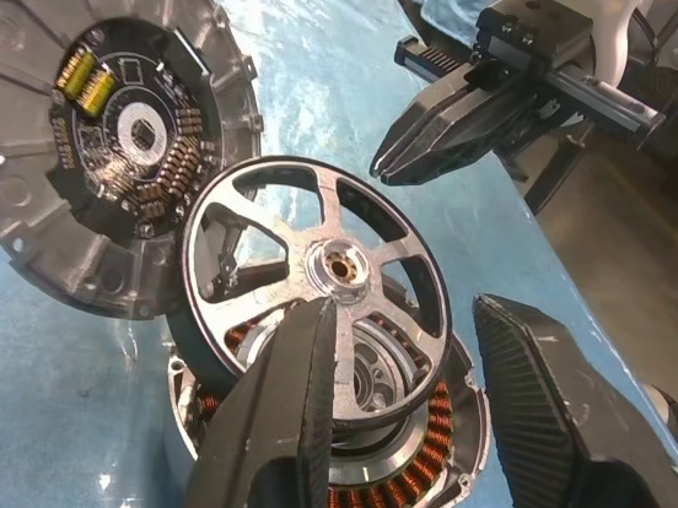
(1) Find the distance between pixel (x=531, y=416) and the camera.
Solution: 2.7in
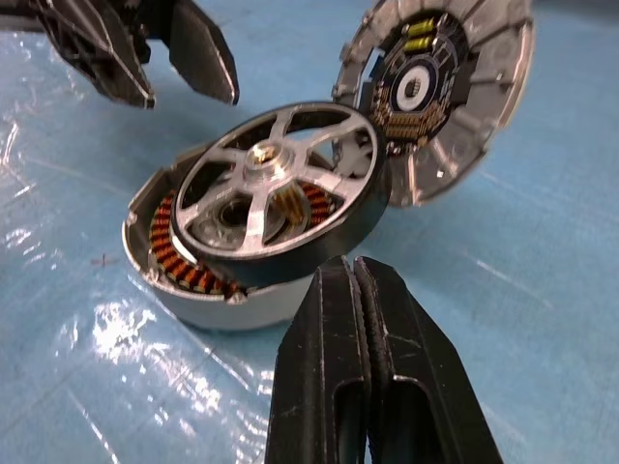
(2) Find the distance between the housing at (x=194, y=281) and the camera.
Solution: 5.8in
